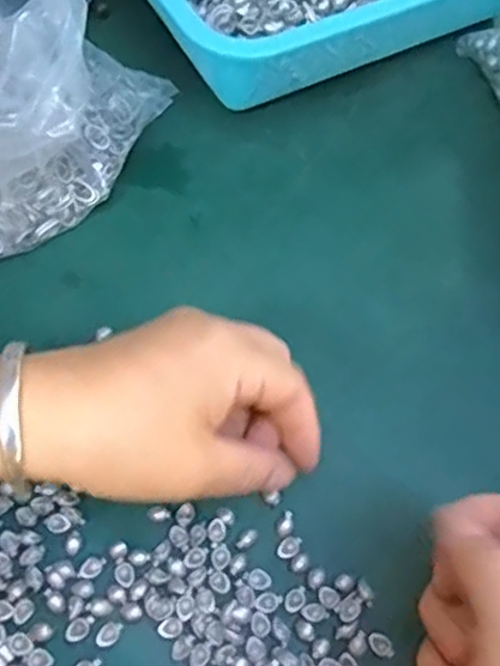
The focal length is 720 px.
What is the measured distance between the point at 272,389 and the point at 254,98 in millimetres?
213

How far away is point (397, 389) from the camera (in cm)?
34.9

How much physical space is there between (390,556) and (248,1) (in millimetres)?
335

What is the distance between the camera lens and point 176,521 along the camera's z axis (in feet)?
1.014

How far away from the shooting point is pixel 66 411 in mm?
241

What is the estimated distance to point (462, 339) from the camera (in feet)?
1.205

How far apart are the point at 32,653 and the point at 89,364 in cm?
12.0

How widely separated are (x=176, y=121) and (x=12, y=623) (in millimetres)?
275

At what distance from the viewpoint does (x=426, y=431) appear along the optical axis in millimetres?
340

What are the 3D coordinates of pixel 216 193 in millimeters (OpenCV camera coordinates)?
(-19, -77, 396)

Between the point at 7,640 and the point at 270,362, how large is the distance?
15.0cm

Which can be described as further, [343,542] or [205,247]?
[205,247]

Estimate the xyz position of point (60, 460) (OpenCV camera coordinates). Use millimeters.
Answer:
(-63, 42, 241)

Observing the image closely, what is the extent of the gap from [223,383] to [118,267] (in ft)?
0.448

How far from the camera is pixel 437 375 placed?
357 millimetres

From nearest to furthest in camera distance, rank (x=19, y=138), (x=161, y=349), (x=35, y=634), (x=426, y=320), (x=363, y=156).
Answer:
1. (x=161, y=349)
2. (x=35, y=634)
3. (x=19, y=138)
4. (x=426, y=320)
5. (x=363, y=156)

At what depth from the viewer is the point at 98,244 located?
14.58 inches

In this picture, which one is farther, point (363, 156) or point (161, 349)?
point (363, 156)

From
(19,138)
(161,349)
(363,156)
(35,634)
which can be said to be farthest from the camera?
(363,156)

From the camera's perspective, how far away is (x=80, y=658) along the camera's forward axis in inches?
11.15

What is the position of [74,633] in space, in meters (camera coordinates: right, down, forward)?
(-0.069, 0.118, 0.287)

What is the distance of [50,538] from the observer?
30.2 cm

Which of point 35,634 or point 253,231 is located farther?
point 253,231
